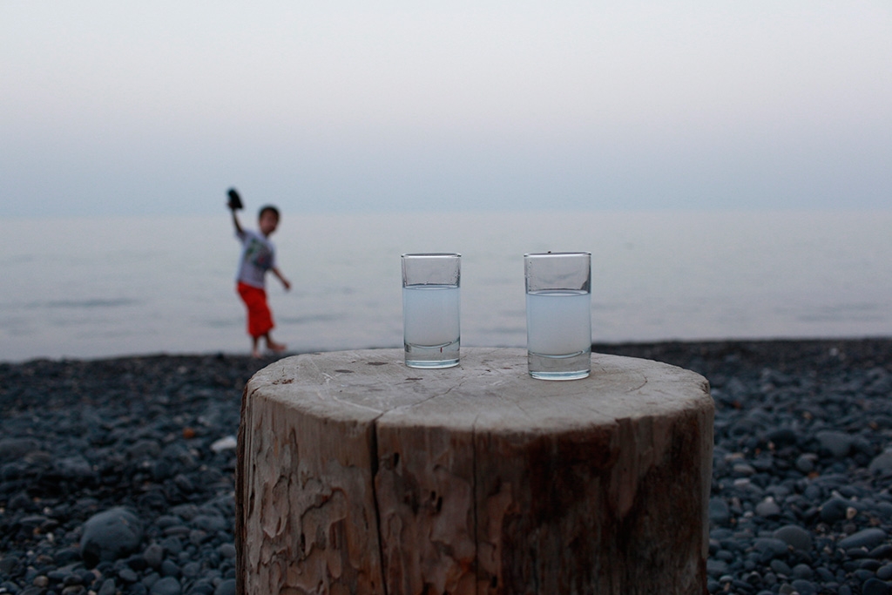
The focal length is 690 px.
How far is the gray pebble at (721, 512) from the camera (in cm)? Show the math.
Opposite edges: (719, 497), (719, 524)
Actual size ≈ 13.7 cm
Apparent size = 524 - 497 = 27 px
Depth = focal length · actual size / apparent size = 690 · 13.7 / 27 = 350.1 cm
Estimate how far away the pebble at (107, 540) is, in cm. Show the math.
Opposite edges: (81, 536), (142, 536)
Actual size ≈ 27.1 cm
Apparent size = 142 - 81 = 61 px
Depth = focal length · actual size / apparent size = 690 · 27.1 / 61 = 306.5 cm
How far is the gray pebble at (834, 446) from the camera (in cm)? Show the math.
Opposite edges: (816, 440), (852, 440)
Actual size ≈ 22.2 cm
Apparent size = 852 - 816 = 36 px
Depth = focal length · actual size / apparent size = 690 · 22.2 / 36 = 425.5 cm
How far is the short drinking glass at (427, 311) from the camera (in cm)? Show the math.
Opposite edges: (430, 253), (430, 368)
Actual size ≈ 31.2 cm
Apparent size = 368 - 253 = 115 px
Depth = focal length · actual size / apparent size = 690 · 31.2 / 115 = 187.2 cm
